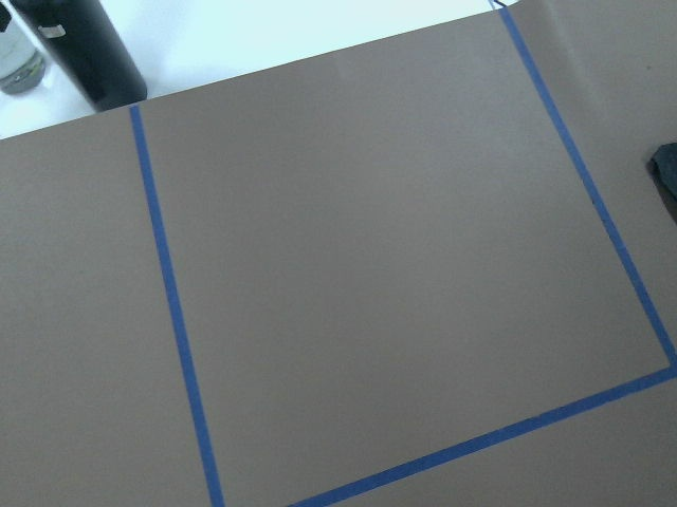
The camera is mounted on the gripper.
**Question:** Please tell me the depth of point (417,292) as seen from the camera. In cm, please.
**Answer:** About 44.2 centimetres from the camera.

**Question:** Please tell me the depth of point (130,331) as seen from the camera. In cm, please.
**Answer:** About 42.8 centimetres from the camera.

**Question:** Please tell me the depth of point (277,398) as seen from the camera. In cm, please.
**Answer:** About 41.3 centimetres from the camera.

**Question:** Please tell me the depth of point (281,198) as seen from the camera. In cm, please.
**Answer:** About 46.7 centimetres from the camera.

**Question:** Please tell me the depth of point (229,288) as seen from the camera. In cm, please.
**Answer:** About 44.1 centimetres from the camera.

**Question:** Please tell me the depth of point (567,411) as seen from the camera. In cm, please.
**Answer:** About 41.4 centimetres from the camera.

